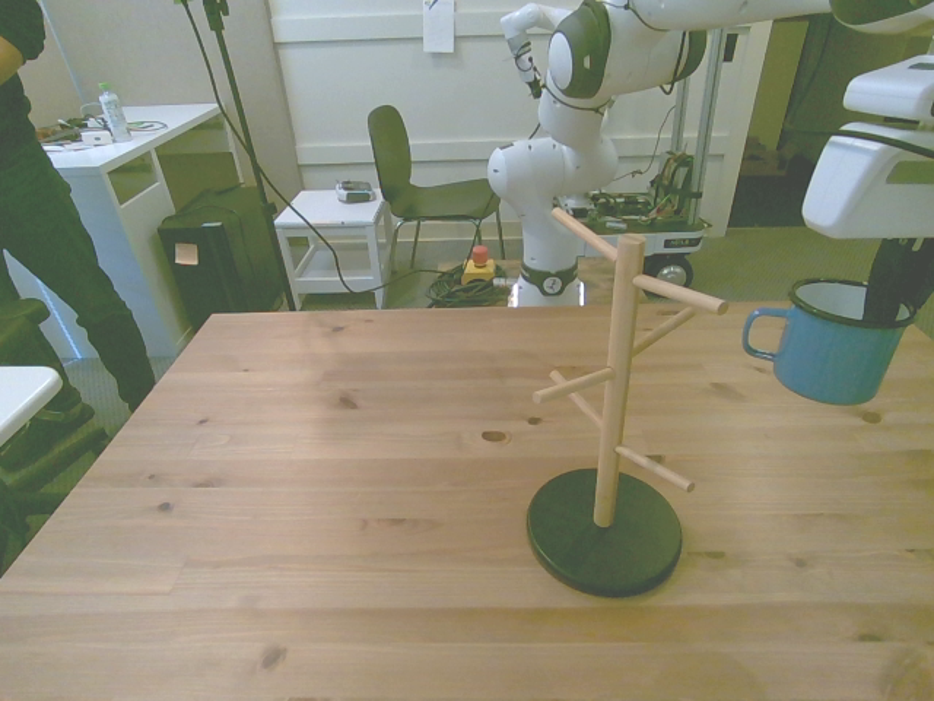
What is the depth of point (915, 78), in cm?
35.7
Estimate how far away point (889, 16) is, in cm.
40.2
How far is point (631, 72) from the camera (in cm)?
73.8
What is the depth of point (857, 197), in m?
0.386
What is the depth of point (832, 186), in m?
0.393
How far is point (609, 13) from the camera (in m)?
0.700
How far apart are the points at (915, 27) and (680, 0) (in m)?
0.236
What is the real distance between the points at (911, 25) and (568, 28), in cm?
39.8
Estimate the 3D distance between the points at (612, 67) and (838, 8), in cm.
33.0
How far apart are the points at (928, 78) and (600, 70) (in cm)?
43.5
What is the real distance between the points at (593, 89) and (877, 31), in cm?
36.8
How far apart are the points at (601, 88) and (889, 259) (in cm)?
44.7
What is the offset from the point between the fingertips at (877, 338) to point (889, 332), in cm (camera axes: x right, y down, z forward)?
-0.2, -0.4, -1.5
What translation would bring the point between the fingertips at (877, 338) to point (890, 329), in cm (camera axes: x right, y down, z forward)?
-0.2, -0.7, -1.7
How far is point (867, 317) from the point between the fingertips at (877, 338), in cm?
2.1
